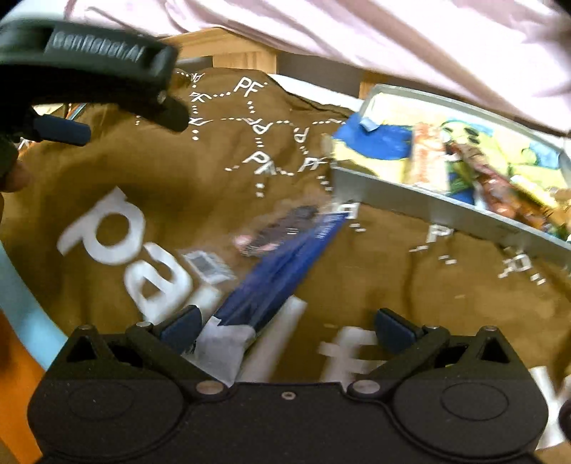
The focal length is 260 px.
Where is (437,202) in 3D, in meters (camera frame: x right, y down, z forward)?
(0.123, -0.037, 0.196)

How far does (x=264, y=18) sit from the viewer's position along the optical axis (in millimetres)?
299

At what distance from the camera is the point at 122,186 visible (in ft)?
0.579

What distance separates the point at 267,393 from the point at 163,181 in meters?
0.197

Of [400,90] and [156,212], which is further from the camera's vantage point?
[400,90]

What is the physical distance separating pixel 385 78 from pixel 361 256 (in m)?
0.328

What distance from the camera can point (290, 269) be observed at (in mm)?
179

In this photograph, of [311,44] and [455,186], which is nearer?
[455,186]

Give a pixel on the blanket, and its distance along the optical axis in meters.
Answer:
(393, 257), 0.195 meters

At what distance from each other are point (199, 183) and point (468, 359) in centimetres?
22.6

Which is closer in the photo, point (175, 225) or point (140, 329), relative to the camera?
point (140, 329)

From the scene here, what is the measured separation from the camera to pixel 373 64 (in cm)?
32.0

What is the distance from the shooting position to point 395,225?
0.709 ft

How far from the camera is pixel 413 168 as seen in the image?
21.6 centimetres

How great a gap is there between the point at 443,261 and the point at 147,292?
21.6 cm

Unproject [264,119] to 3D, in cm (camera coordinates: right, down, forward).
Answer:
(-2.9, -15.5, 29.8)

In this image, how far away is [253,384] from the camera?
5.8cm

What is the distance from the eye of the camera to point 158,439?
36mm
